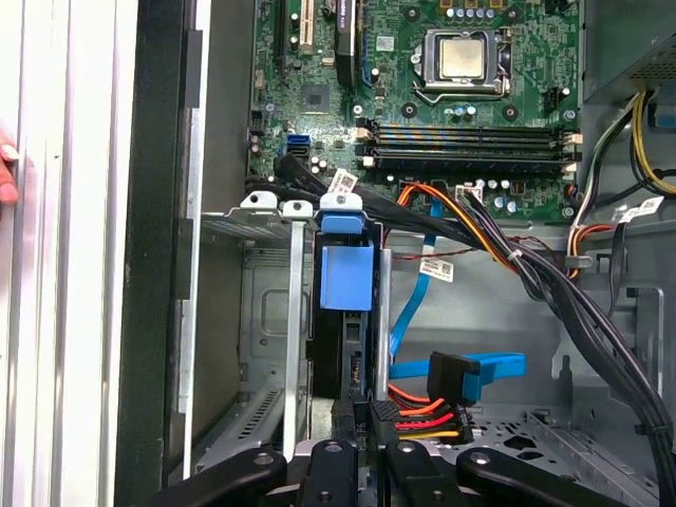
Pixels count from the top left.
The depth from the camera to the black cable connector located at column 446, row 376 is 0.17 m.
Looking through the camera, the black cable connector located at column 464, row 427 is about 0.17 m away.
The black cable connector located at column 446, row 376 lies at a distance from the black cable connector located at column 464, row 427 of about 0.02 m.
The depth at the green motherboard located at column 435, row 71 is 0.31 m.
